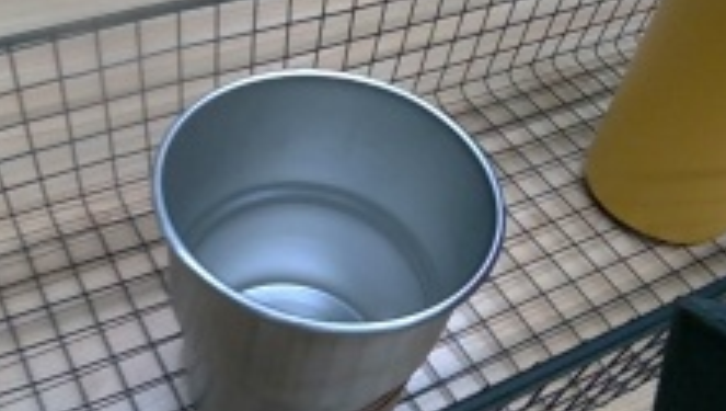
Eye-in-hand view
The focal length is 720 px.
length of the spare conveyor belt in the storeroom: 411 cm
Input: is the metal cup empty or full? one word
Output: Empty
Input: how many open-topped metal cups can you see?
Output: There is one metal cup.
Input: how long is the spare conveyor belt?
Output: 411 cm
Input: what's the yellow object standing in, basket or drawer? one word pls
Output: Basket
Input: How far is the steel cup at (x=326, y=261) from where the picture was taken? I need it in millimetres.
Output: 233mm
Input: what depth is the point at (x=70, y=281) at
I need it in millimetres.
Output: 227mm
